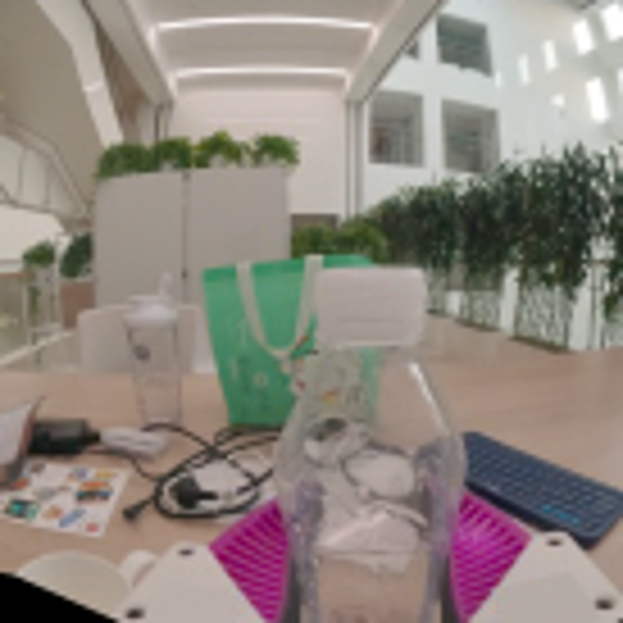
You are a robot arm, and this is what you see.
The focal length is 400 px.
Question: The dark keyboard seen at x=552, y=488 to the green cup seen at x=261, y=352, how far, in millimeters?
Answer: 438

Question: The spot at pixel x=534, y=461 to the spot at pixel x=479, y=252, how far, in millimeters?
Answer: 3274

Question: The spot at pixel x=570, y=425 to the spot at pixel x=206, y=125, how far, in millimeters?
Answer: 9013

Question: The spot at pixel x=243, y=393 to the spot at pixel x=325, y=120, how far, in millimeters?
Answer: 8860

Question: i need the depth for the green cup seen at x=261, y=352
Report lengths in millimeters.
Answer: 591

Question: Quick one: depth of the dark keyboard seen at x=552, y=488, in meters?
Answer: 0.349

